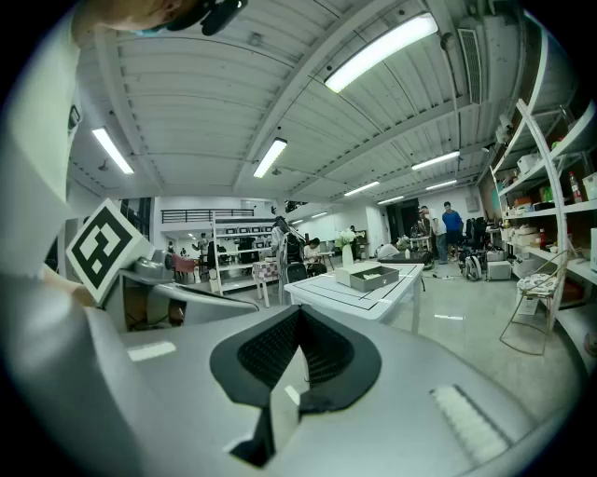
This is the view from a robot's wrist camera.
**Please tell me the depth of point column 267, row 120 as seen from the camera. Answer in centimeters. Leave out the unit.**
148.9

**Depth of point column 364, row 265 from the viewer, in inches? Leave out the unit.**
29.7

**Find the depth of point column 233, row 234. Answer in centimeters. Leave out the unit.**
326.7

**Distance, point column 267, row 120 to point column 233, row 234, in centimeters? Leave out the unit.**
260.2

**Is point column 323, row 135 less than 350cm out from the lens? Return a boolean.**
true

